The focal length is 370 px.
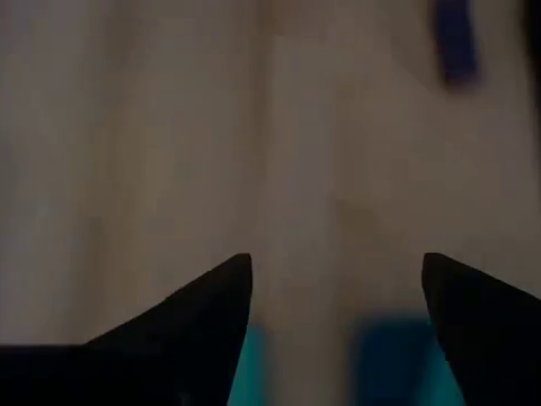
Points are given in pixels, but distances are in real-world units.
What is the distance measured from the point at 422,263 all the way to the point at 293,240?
0.295ft

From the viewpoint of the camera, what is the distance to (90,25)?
0.32m

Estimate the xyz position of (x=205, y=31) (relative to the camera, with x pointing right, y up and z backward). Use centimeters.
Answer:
(-5.2, 13.8, -29.9)

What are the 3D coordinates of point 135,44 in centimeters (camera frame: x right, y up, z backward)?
(-10.8, 12.8, -30.5)

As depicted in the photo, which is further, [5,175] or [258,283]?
[5,175]

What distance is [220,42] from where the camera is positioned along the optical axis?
295 mm

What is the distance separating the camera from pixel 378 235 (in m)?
0.25

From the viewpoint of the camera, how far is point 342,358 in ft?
0.78

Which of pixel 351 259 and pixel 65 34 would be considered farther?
pixel 65 34

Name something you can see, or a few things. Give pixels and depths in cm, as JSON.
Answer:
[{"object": "purple block", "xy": [455, 41], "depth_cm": 25.4}]

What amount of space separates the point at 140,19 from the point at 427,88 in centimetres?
23.8

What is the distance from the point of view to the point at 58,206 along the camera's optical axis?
0.941 feet

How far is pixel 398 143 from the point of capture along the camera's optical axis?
259mm

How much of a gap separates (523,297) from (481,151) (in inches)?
8.34

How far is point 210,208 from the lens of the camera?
27.0 cm

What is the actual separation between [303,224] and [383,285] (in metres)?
0.07

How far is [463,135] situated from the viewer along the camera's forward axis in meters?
0.25

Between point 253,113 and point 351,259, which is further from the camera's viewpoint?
point 253,113
